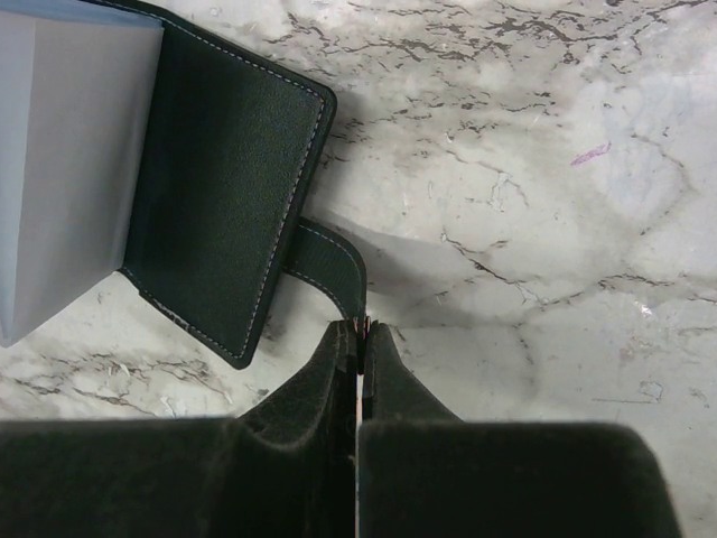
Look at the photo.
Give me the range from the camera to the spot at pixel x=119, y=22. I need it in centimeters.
15.2 cm
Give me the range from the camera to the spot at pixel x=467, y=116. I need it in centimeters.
14.2 cm
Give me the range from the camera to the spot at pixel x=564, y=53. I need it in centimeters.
12.9 cm
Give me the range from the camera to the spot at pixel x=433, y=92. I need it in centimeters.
14.4 cm
